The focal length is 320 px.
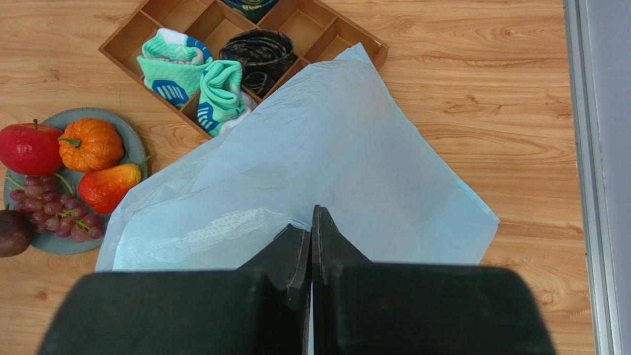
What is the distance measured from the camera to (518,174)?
44.3cm

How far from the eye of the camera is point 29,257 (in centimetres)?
47.2

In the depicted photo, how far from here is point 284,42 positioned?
43.3cm

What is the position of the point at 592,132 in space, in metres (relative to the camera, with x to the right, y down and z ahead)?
(0.434, -0.067, 0.486)

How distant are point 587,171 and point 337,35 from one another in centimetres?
42.1

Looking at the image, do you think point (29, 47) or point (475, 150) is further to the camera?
point (29, 47)

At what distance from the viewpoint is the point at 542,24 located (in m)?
0.482

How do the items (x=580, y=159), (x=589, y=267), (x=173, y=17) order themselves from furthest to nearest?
(x=173, y=17), (x=580, y=159), (x=589, y=267)

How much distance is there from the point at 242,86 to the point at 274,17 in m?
0.132

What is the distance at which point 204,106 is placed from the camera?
449 mm

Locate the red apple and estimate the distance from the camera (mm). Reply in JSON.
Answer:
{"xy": [29, 148], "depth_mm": 424}

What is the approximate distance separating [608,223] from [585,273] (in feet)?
0.342

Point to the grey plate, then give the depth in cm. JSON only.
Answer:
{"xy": [131, 140], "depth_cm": 47.2}

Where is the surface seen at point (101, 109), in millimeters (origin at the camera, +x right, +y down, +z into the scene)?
(-324, -103, 486)

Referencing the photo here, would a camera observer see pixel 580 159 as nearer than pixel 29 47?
Yes

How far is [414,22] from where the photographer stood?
0.498 m

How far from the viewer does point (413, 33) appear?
0.495 meters

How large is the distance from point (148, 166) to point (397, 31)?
0.440m

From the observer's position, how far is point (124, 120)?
479mm
